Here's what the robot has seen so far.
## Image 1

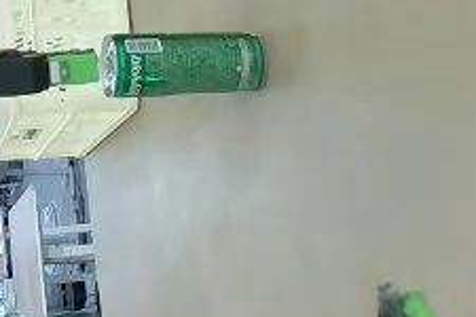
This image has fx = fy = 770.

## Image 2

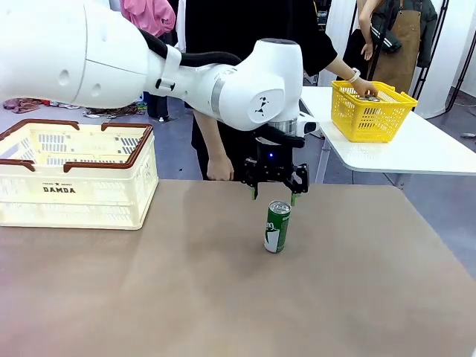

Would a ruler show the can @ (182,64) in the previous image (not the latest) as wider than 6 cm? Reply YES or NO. NO
